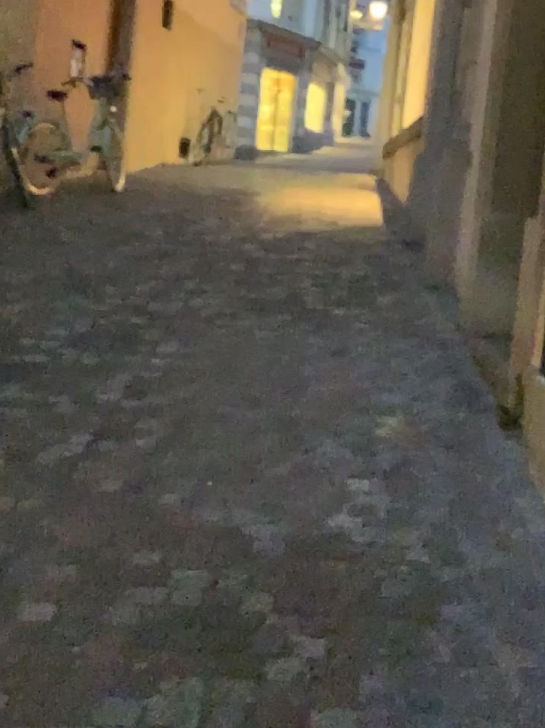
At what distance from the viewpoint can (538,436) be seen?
3716 millimetres

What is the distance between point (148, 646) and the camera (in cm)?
268

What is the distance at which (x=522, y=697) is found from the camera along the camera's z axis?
2.56m

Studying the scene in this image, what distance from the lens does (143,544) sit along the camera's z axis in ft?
10.5

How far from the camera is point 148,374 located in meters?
4.68

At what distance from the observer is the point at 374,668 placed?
263 cm

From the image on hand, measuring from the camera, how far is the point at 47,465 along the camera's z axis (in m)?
3.72

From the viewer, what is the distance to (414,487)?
12.2 ft

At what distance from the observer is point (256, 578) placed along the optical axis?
9.94 feet
